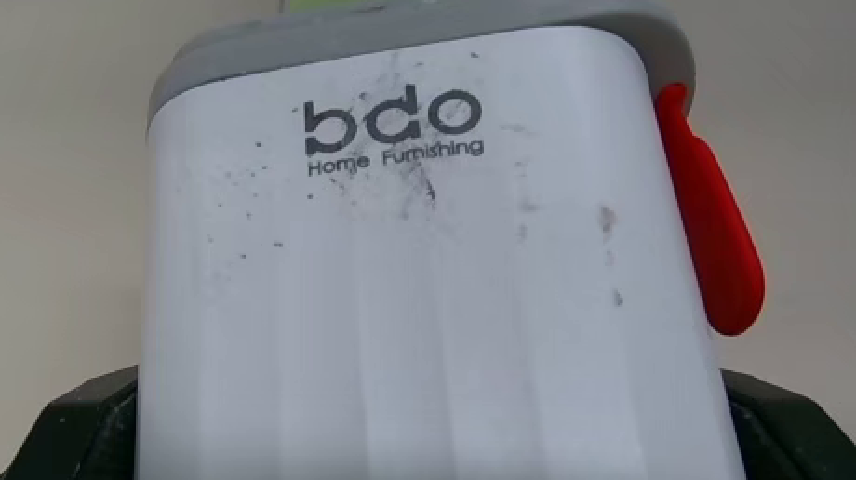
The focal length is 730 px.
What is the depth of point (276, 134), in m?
0.081
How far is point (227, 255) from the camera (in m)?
0.076
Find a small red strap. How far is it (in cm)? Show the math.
Position in the image: (724, 252)
Endpoints: (681, 86), (744, 329)
Span in the image = sqrt((744 - 681)^2 + (329 - 86)^2) = 251 px
Real span ≈ 3.1 cm
Distance = focal length * real span / span in the image = 730 * 3.1 / 251 = 9.0 cm
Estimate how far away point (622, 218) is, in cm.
7.2
